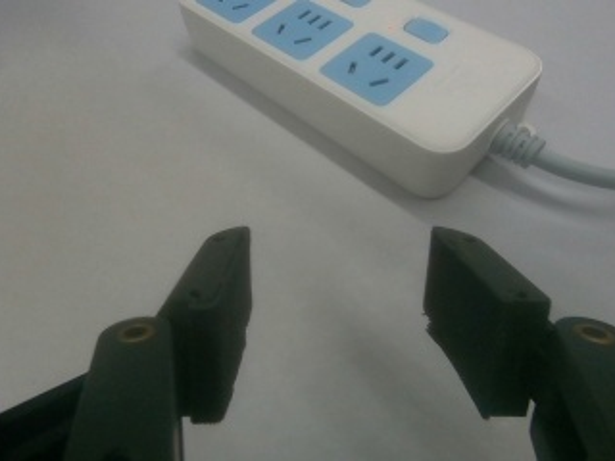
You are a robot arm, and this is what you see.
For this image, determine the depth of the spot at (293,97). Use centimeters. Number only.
18.4
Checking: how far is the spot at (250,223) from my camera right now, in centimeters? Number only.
16.8
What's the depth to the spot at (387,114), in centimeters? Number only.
15.4
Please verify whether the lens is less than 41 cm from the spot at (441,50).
Yes
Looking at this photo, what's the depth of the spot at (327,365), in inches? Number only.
5.4
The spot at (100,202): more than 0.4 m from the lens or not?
No
